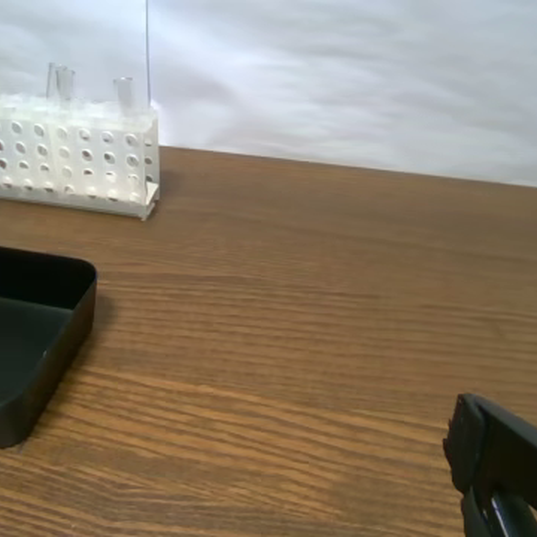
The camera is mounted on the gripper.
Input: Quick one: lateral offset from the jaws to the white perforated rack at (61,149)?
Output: 0.159 m left
